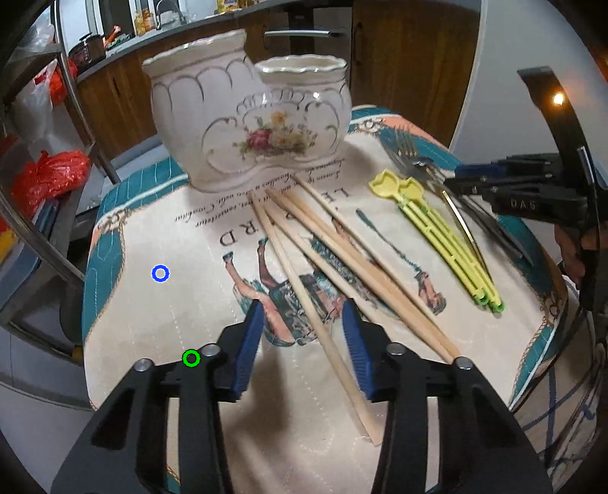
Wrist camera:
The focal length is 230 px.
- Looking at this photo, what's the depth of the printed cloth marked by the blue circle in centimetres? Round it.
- The printed cloth marked by the blue circle is at a depth of 15 centimeters.
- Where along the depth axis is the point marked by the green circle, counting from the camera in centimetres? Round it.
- Looking through the camera, the point marked by the green circle is about 7 centimeters away.
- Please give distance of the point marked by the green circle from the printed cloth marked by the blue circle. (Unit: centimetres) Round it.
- As the crow flies, the point marked by the green circle to the printed cloth marked by the blue circle is 11 centimeters.
